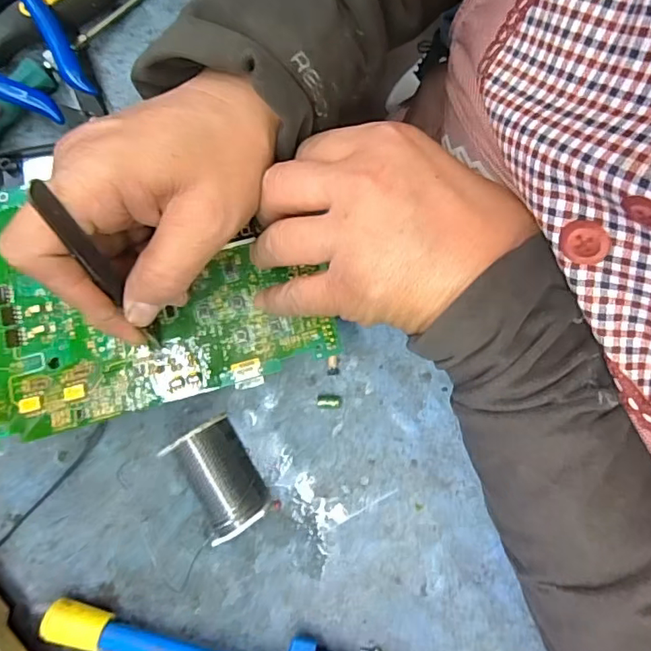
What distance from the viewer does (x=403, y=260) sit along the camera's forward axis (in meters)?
0.209

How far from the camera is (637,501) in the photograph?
0.683ft

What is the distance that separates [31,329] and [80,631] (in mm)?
169

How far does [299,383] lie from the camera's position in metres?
0.340

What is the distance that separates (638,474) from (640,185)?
12.2cm

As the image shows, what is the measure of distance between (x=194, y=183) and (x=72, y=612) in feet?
0.836

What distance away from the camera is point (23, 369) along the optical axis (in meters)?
0.289

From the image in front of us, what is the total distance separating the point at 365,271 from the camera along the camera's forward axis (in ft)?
0.699

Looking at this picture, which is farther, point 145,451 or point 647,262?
point 145,451

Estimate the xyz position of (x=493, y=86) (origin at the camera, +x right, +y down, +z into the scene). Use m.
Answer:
(0.069, -0.099, 0.204)

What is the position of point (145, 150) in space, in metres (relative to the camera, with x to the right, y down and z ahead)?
(-0.072, -0.071, 0.211)

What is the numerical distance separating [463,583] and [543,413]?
165mm

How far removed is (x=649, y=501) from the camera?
0.209m

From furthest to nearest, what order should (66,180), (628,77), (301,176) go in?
(301,176) > (66,180) > (628,77)

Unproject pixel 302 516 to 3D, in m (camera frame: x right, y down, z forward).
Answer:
(-0.013, 0.114, 0.335)

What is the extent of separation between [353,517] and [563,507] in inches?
5.91

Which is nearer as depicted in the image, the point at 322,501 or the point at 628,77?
the point at 628,77

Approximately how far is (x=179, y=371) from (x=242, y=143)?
4.95 inches

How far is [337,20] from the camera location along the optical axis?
244 mm

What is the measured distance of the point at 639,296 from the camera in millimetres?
180

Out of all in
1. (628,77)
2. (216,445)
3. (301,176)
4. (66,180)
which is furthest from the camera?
(216,445)

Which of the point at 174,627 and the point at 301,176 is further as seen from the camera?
the point at 174,627

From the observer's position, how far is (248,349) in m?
0.287
